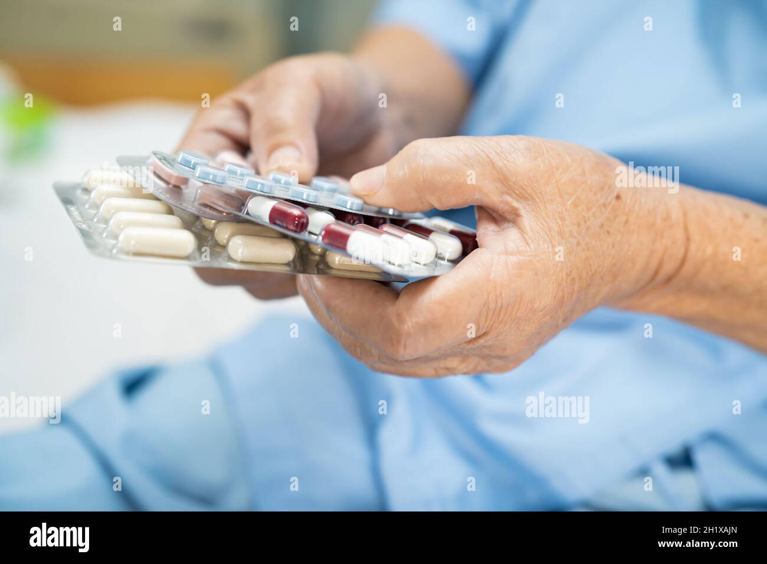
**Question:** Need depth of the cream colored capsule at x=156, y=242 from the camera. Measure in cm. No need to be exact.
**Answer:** About 24 cm from the camera.

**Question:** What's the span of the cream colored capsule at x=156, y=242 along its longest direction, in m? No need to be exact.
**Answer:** About 0.02 m.

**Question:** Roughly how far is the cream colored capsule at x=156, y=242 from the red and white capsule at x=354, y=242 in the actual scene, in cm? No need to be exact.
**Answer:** That's roughly 5 cm.

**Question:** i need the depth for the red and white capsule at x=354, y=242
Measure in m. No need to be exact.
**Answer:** Roughly 0.23 m from the viewpoint.

